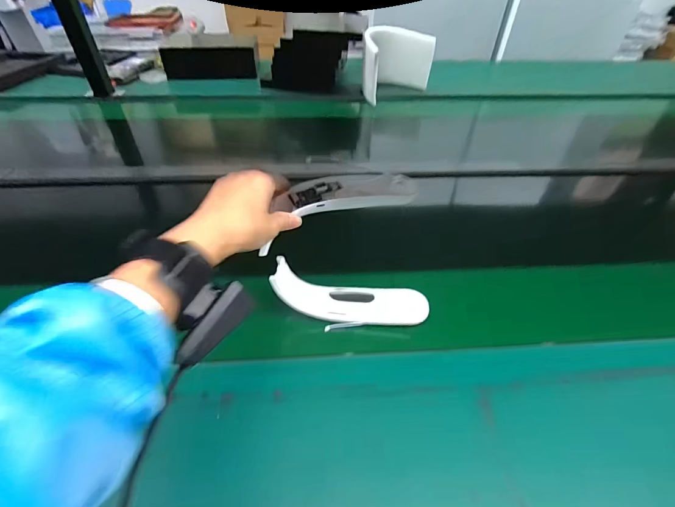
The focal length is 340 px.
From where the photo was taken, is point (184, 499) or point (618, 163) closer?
point (184, 499)

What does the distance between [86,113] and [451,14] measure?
58.33 inches

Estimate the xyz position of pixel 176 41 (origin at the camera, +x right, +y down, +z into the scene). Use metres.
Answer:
(-0.686, -0.905, 1.456)

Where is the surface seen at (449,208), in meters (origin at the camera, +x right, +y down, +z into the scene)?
(0.334, -0.134, 1.019)

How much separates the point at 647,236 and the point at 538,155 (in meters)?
0.543

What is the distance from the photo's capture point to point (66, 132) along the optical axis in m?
1.412

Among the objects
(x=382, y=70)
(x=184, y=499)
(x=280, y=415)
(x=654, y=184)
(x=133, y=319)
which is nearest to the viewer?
(x=133, y=319)

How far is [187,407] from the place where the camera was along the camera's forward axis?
0.451 metres

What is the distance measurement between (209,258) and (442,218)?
2.871 feet

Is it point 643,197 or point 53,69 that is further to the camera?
point 643,197

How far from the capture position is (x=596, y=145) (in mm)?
1384

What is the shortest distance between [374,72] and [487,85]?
71.6cm

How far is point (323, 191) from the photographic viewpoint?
361 millimetres

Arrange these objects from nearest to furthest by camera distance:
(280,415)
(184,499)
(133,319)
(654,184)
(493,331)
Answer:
(133,319)
(184,499)
(280,415)
(493,331)
(654,184)

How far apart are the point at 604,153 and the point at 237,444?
164.8 centimetres

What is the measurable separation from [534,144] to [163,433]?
66.00 inches

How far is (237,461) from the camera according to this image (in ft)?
1.534

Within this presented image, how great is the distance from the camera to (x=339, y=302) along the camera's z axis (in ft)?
1.420

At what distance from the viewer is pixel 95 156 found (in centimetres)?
148.2

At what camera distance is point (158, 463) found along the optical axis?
0.415m

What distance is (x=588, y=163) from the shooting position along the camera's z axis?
4.660ft

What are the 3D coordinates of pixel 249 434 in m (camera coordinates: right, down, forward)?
(-0.126, 0.259, 0.489)

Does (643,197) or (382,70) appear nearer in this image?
(382,70)
